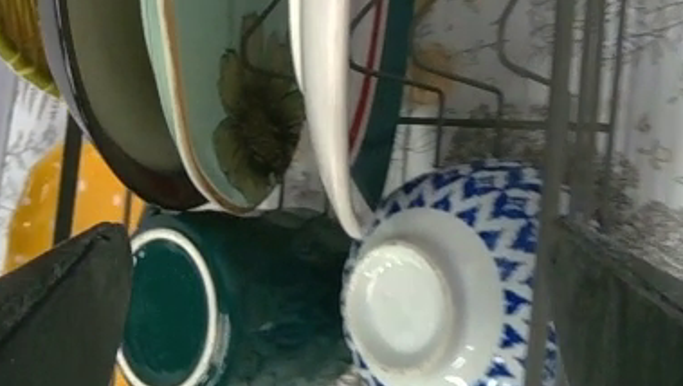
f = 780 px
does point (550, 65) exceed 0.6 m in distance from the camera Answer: no
